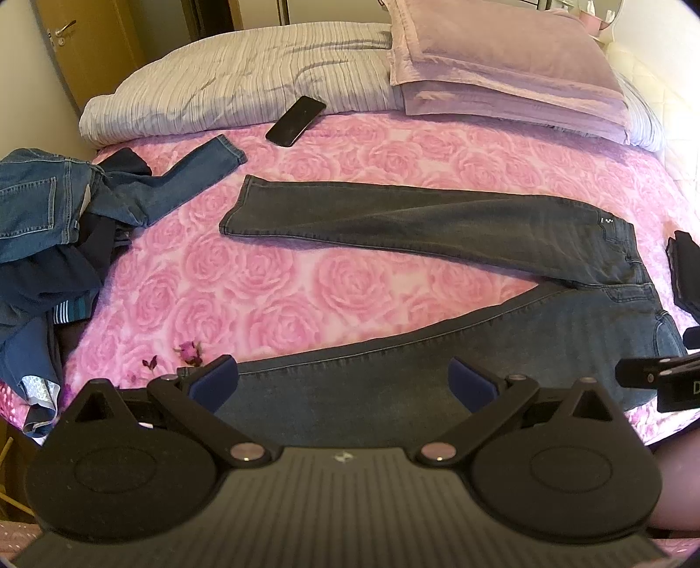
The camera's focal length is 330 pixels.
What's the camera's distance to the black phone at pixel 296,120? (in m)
Estimated at 0.615 meters.

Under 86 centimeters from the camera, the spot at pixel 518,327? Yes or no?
yes

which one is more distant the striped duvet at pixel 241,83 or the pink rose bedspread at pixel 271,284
That's the striped duvet.

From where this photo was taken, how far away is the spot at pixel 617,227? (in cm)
About 51.2 centimeters from the camera.

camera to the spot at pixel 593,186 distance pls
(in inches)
About 23.6 inches.

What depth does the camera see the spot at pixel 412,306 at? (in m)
I'd say 0.453 meters.

